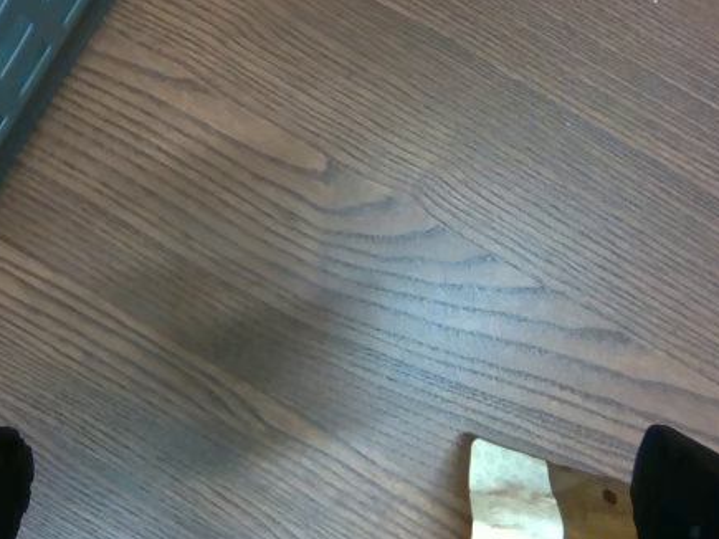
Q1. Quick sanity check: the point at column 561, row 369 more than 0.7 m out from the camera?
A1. No

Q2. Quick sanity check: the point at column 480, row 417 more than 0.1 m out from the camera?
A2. Yes

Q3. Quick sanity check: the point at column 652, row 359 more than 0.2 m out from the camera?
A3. Yes

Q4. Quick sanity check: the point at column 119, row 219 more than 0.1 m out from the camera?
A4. Yes

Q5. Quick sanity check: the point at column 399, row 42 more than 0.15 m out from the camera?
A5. Yes

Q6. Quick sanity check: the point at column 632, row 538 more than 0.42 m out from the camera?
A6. No

